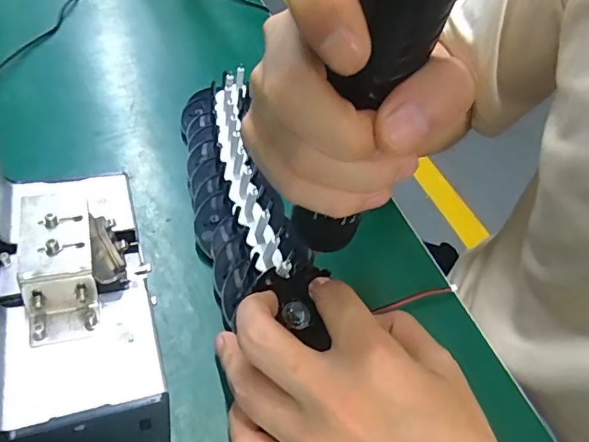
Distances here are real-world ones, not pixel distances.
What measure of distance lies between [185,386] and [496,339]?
0.729ft

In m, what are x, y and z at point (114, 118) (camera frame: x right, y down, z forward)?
(-0.149, -0.085, 0.403)

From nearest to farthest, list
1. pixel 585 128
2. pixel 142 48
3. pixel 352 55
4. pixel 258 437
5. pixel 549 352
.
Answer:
pixel 352 55, pixel 258 437, pixel 585 128, pixel 549 352, pixel 142 48

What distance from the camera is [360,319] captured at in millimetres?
215

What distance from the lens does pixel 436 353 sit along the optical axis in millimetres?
240

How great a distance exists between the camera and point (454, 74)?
0.519 feet

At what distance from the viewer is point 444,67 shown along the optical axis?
15.9 centimetres

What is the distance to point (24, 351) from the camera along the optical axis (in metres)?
0.177

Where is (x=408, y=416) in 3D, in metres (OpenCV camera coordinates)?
(0.045, 0.078, 0.194)

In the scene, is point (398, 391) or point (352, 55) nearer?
point (352, 55)

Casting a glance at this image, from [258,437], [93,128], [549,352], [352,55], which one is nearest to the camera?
[352,55]

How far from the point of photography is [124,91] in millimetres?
431

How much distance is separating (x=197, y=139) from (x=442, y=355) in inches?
9.60

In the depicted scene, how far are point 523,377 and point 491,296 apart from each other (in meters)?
0.089

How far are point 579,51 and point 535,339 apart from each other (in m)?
0.181

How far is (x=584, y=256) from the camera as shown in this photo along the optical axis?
0.877 feet

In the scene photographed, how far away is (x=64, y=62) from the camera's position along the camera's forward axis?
435mm

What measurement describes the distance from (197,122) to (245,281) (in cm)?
16.1

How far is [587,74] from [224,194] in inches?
8.92

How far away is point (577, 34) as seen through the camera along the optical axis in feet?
0.864

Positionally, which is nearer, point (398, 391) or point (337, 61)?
point (337, 61)

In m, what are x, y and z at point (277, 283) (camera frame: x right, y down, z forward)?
(-0.009, 0.035, 0.274)

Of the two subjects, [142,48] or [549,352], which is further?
[142,48]
